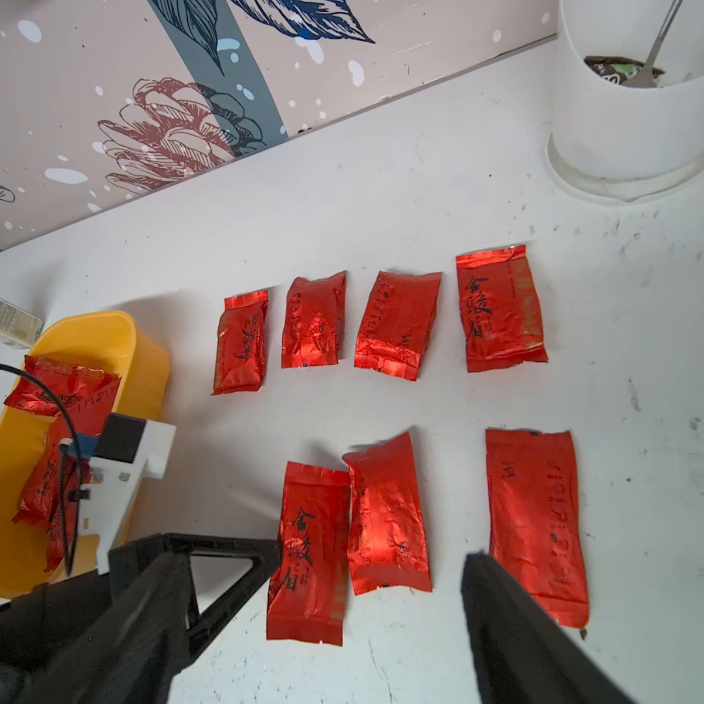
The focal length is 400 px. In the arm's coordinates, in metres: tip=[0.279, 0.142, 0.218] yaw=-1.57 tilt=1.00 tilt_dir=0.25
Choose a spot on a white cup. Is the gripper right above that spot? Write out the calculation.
White cup: at (630, 135)
Where the gripper would land: (433, 576)
Offset right in the image ~ 0.170 m
Offset up in the image ~ 0.247 m
Image right, in the arm's axes = (cos(yaw), sin(yaw)) = (cos(-1.57), sin(-1.57)) = (0.001, -1.000)
Image up, in the arm's axes = (-sin(yaw), cos(yaw)) = (1.000, 0.001)
Move = offset right * image right + offset up * image up = 0.170 * (0.001, -1.000) + 0.247 * (1.000, 0.001) = (0.247, -0.170) m
Target = tip + move = (0.279, 0.142) + (0.247, -0.170) = (0.526, -0.028) m
Distance to move = sqrt(0.247**2 + (-0.170)**2) = 0.300 m
Lined up (within 0.02 m)? 0.300 >= 0.02, so no
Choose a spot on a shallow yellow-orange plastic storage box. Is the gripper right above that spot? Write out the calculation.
Shallow yellow-orange plastic storage box: at (0, 548)
Where the gripper would land: (433, 576)
Offset right in the image ~ -0.386 m
Offset up in the image ~ 0.018 m
Image right, in the arm's axes = (cos(yaw), sin(yaw)) = (cos(-1.57), sin(-1.57)) = (0.001, -1.000)
Image up, in the arm's axes = (-sin(yaw), cos(yaw)) = (1.000, 0.001)
Move = offset right * image right + offset up * image up = -0.386 * (0.001, -1.000) + 0.018 * (1.000, 0.001) = (0.018, 0.386) m
Target = tip + move = (0.279, 0.142) + (0.018, 0.386) = (0.297, 0.528) m
Distance to move = sqrt(0.018**2 + 0.386**2) = 0.386 m
Lined up (within 0.02 m)? 0.386 >= 0.02, so no
